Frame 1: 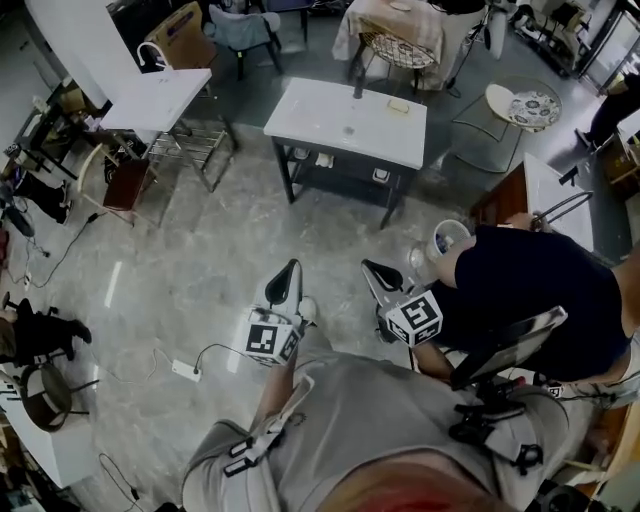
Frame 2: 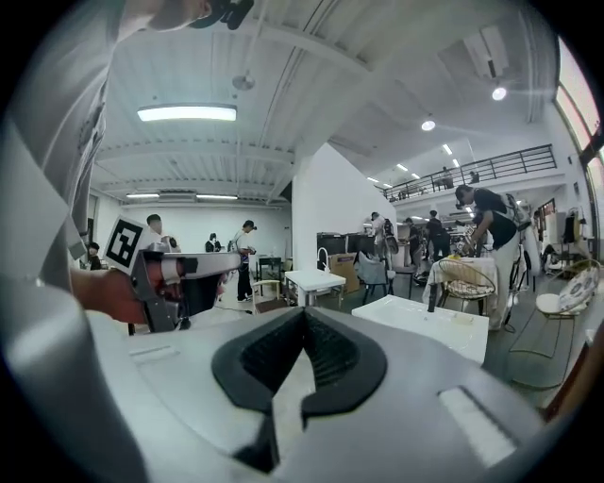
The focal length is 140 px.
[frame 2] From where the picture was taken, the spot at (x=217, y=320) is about 1.83 meters away.
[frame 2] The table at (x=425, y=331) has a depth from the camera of 0.54 meters.
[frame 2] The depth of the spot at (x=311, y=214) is 2.13 meters.
